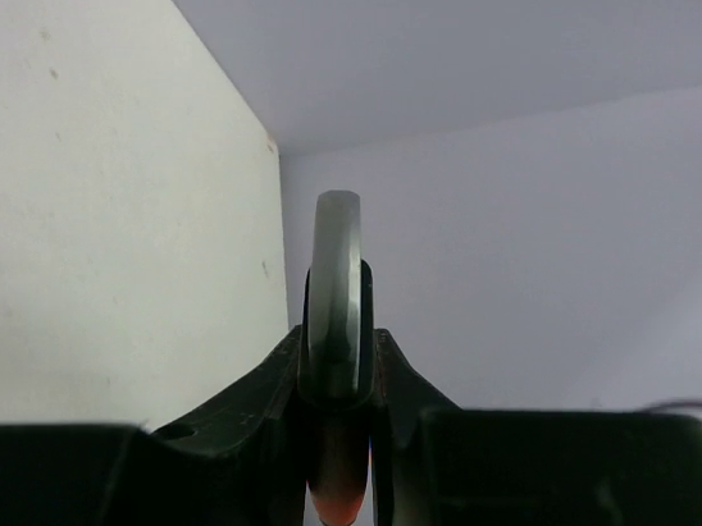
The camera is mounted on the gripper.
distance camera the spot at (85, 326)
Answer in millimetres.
359 millimetres
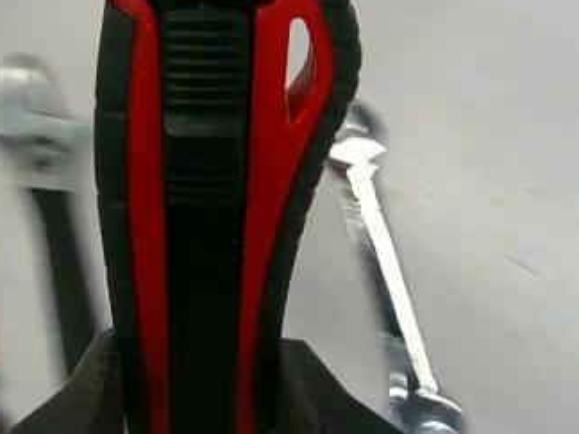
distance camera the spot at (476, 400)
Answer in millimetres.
298 millimetres
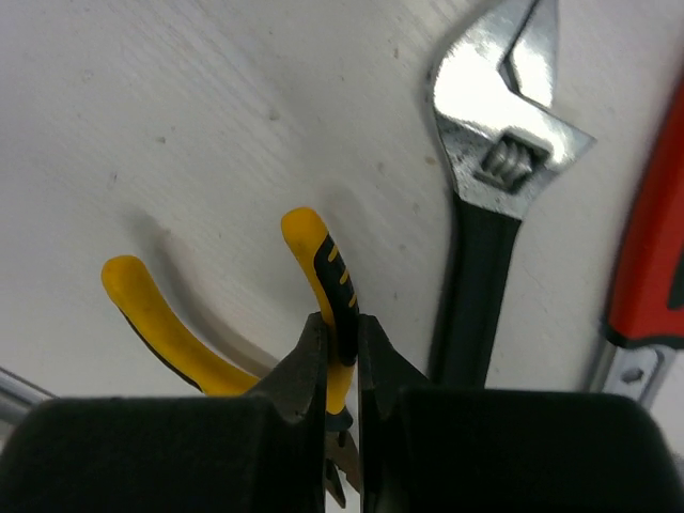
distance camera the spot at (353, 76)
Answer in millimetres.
118 millimetres
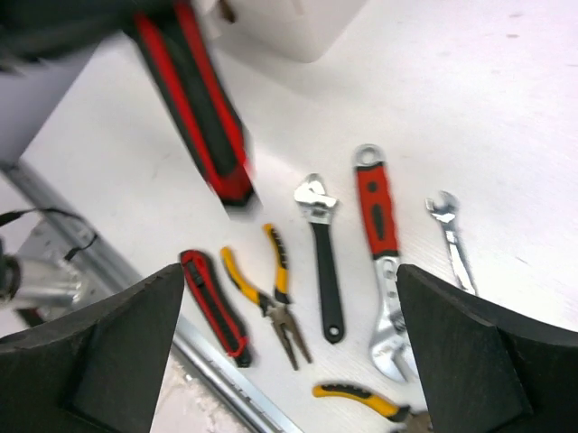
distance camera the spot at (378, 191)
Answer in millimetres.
385 millimetres
